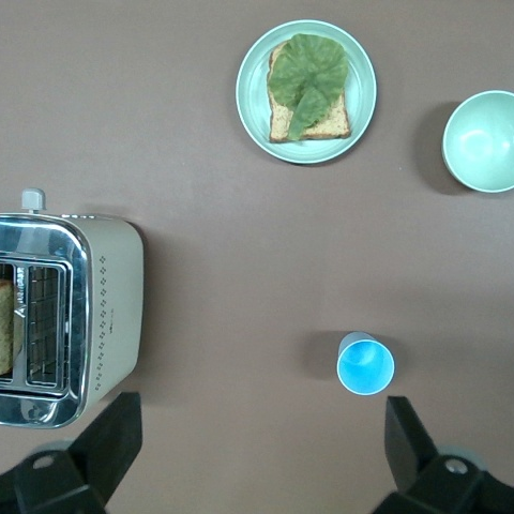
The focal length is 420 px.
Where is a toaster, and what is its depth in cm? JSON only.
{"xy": [74, 267], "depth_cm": 46.1}
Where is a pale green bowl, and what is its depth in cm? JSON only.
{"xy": [493, 145], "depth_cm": 59.3}
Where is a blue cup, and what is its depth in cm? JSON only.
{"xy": [366, 361], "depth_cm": 61.8}
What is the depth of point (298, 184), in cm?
62.1
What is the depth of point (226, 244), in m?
0.632
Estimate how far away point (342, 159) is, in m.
0.615
